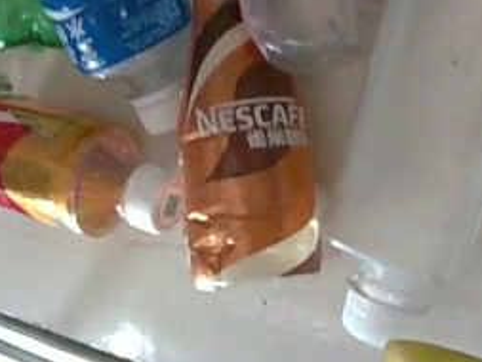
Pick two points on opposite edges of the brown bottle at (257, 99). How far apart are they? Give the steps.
Physical size ≈ 5.0 cm
Endpoints: (183, 107), (299, 96)
Apparent size = √((299 − 183)² + (107 − 96)²) = 117 px
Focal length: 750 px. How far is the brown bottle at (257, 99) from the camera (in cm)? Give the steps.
Distance = focal length × physical size / apparent size = 750 × 5.0 / 117 = 32.1 cm
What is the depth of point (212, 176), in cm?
31.0
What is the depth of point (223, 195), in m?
0.31
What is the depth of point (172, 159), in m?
0.39
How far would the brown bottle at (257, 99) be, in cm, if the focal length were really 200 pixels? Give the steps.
Distance = focal length × physical size / apparent size = 200 × 5.0 / 117 = 8.5 cm
